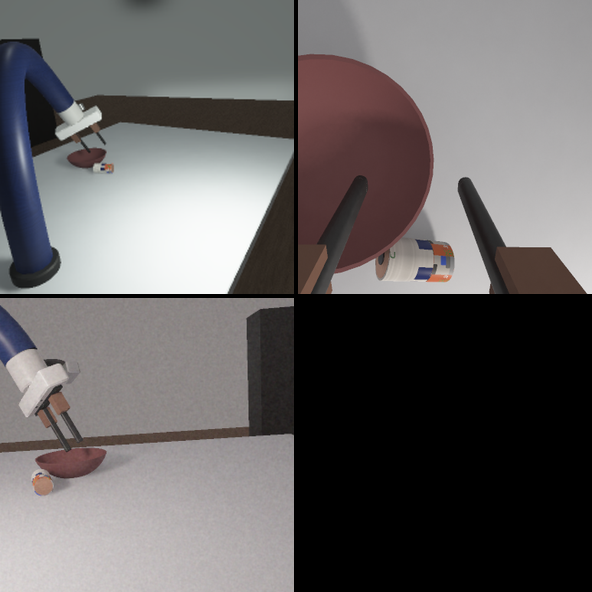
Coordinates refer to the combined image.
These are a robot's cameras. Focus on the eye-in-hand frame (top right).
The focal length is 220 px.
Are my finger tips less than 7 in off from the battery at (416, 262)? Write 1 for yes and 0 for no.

1

